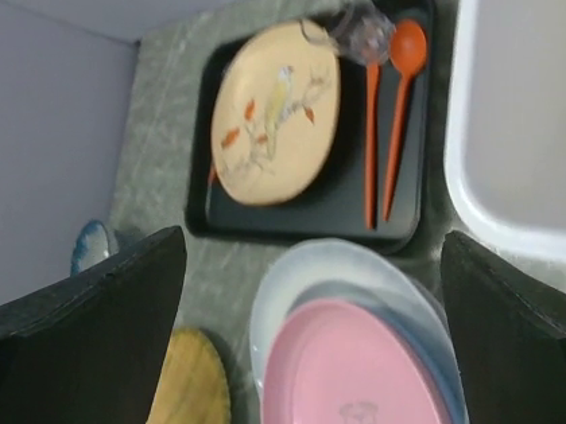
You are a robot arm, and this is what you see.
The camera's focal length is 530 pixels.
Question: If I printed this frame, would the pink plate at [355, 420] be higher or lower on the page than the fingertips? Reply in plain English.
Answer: The pink plate at [355, 420] is lower in the frame.

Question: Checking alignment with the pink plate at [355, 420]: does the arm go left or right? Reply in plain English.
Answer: Relative to my fingers, the pink plate at [355, 420] is on my right.

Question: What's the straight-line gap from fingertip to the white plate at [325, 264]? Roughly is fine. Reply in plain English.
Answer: The white plate at [325, 264] is located 26 centimetres from the end effector's fingertips.

